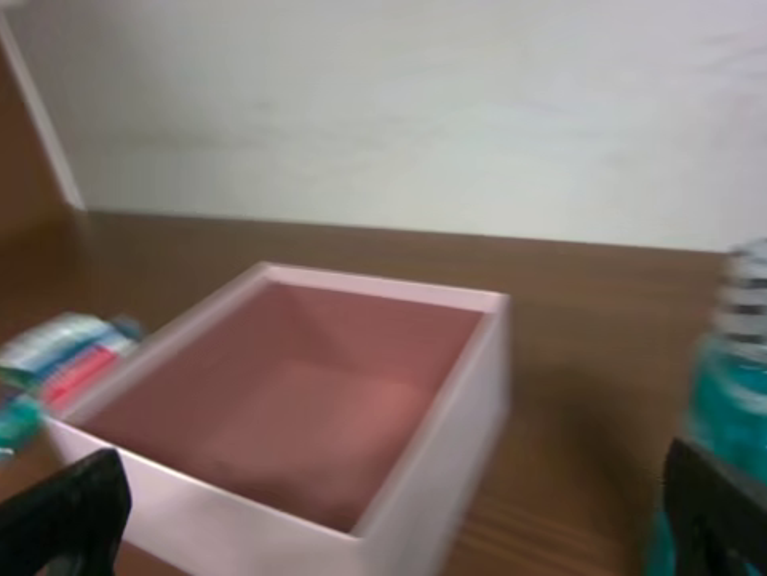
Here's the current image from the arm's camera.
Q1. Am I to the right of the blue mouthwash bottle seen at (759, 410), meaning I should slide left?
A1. no

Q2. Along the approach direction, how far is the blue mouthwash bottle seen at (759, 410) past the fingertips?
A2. About 2.2in along the axis.

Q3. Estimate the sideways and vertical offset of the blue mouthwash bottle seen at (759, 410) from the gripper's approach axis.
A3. Move the gripper 4.6in right and 1.1in down.

